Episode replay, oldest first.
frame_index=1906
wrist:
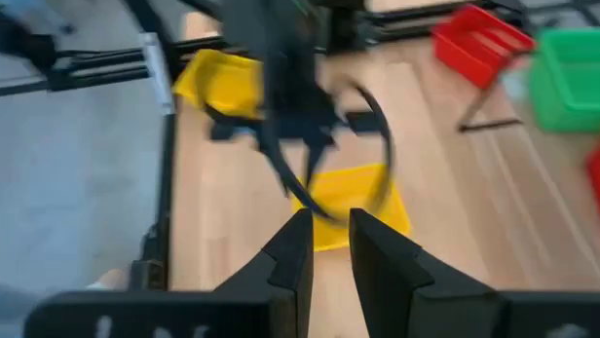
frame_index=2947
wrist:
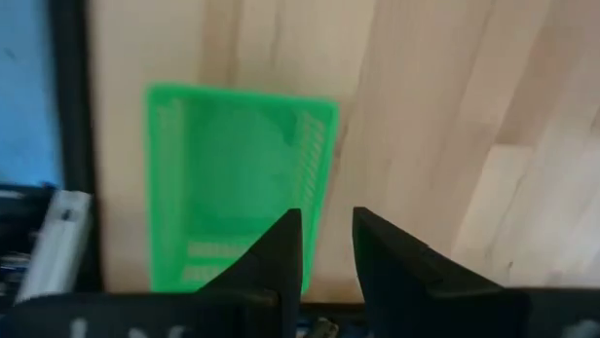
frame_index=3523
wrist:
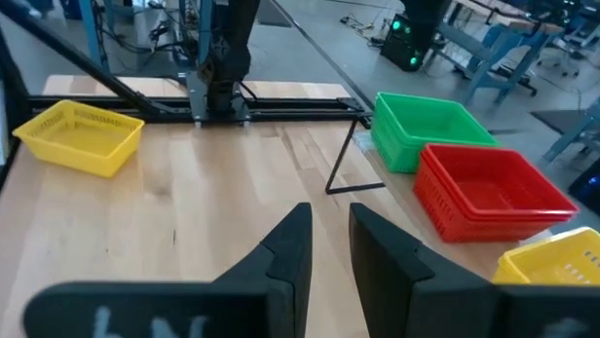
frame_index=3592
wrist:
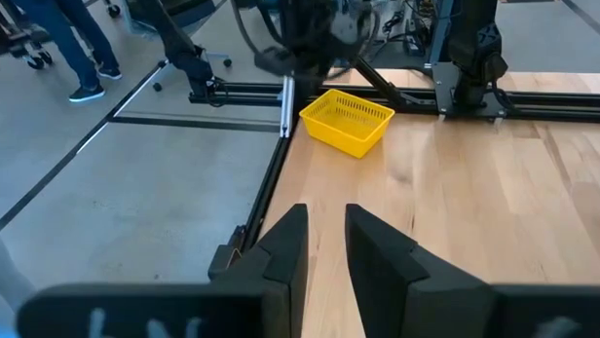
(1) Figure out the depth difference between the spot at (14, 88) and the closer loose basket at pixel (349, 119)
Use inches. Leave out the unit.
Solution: 74.8
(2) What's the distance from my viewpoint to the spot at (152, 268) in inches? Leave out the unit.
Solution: 50.4
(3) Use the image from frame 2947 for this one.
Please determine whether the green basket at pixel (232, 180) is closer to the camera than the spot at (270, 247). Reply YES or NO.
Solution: NO.
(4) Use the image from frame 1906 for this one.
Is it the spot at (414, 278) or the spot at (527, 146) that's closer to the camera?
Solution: spot at (414, 278)
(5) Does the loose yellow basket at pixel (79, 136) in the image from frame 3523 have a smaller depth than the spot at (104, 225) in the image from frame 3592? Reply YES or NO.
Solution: YES.
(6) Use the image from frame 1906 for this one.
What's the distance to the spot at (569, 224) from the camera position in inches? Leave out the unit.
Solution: 18.8
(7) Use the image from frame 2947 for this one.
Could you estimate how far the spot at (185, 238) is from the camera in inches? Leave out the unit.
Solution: 10.6
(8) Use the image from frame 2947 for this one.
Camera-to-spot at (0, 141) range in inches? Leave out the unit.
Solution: 9.0
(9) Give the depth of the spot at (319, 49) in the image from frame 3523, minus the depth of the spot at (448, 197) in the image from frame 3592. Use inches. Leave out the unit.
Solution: 114.9
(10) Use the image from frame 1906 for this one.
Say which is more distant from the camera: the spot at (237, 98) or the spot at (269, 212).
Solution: spot at (237, 98)
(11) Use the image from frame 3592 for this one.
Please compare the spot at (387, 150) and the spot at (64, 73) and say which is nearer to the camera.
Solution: spot at (387, 150)
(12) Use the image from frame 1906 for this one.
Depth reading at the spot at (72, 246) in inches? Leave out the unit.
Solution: 50.5
